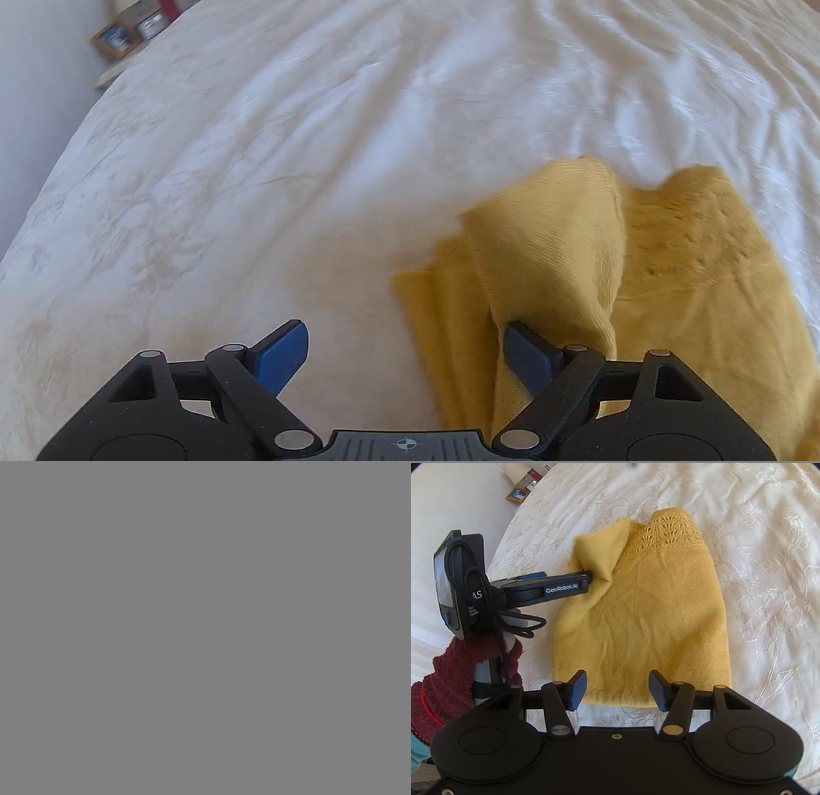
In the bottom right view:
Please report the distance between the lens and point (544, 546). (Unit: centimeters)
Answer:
Somewhere near 41.3 centimeters.
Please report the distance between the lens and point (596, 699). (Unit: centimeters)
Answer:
Somewhere near 20.7 centimeters.
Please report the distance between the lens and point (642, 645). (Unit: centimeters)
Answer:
Somewhere near 19.5 centimeters.
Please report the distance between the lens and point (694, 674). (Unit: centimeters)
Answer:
Somewhere near 14.8 centimeters.
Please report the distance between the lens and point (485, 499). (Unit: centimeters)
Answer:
Somewhere near 104.6 centimeters.
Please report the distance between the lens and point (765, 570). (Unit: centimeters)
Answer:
Somewhere near 15.1 centimeters.
